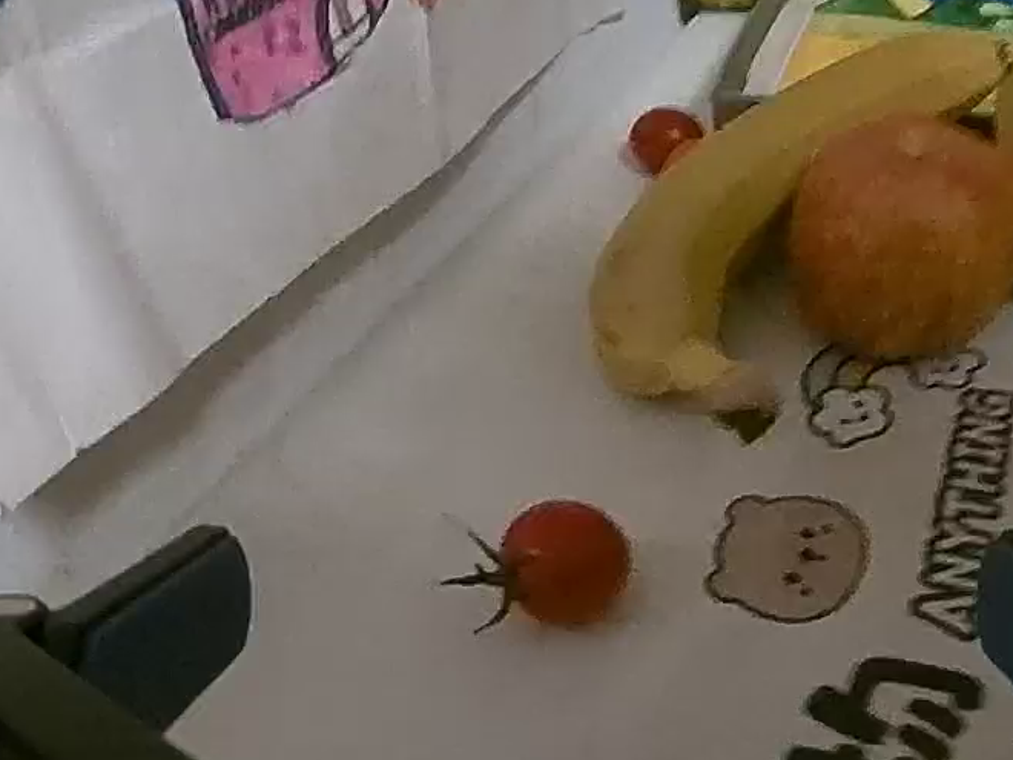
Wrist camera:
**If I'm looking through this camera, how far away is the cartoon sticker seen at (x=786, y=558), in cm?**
23.8 centimeters

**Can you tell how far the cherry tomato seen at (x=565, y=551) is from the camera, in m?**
0.215 meters

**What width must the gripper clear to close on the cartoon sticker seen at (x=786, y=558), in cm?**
3.3 centimeters

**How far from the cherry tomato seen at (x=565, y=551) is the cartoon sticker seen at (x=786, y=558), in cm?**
5.2 centimeters

